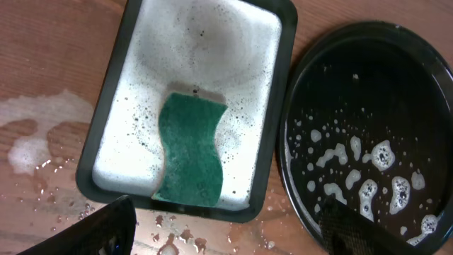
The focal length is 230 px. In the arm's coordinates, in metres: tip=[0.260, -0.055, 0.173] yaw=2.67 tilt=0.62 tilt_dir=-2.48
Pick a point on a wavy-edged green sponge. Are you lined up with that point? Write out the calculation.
Wavy-edged green sponge: pixel (190, 152)
Where the gripper would land if lowered vertically: (184, 173)
Gap right in the picture ≈ 0.005 m
Gap up in the picture ≈ 0.022 m
Picture right, in the arm's axes = (cos(yaw), sin(yaw)) = (cos(2.67), sin(2.67)) = (-0.891, 0.454)
Picture up, in the arm's axes = (-sin(yaw), cos(yaw)) = (-0.454, -0.891)
Move = gap right × picture right + gap up × picture up = 0.005 × (-0.891, 0.454) + 0.022 × (-0.454, -0.891) = (-0.014, -0.017) m
Goal = tip + move = (0.260, -0.055) + (-0.014, -0.017) = (0.246, -0.072) m
Distance to move = √((-0.014)² + (-0.017)²) = 0.022 m
Lined up (within 0.02 m)? 0.022 ≥ 0.02, so no
